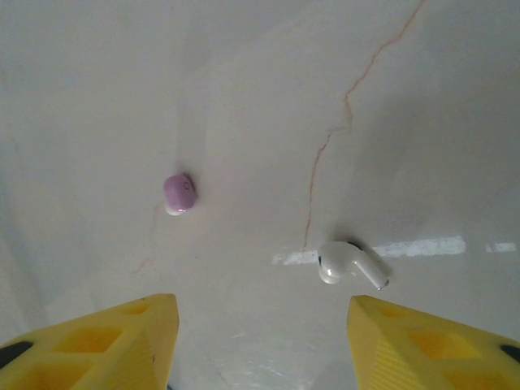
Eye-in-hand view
Would a small pan to the right move the pink earbud at column 179, row 193 closer to the edge of the picture?
=> yes
If a box is put right beside the loose white earbud at column 349, row 264 on its left-hand side in the picture, is it horizontally closer to the pink earbud at column 179, row 193 than the loose white earbud at column 349, row 264 is?
=> yes
If a banner gradually covered the image from the bottom up, which of the pink earbud at column 179, row 193 or the loose white earbud at column 349, row 264 would be hidden first?
=> the loose white earbud
